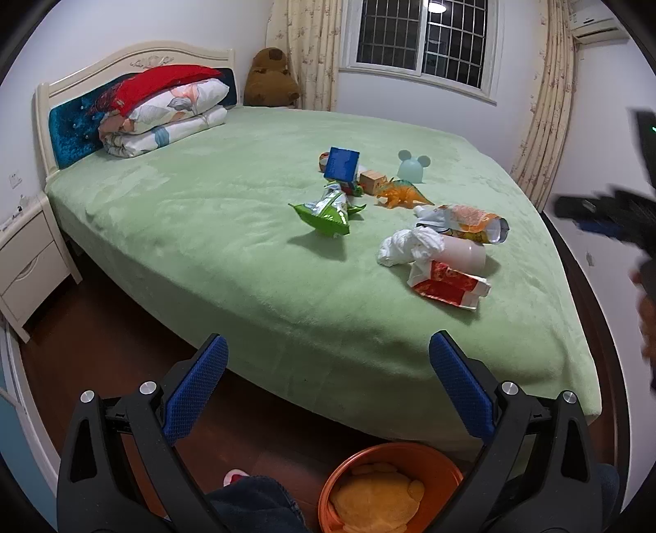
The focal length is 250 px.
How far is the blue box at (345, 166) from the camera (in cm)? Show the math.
Physical size: about 5.0 cm
Edge pixels: (326, 161), (357, 170)
Size in pixels = sqrt((357 - 326)^2 + (170 - 161)^2) = 32 px
Distance from the camera = focal length * physical size / size in pixels = 250 * 5.0 / 32 = 39.1 cm
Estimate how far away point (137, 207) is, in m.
0.388
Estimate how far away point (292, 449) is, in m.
0.518
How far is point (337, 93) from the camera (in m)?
2.083
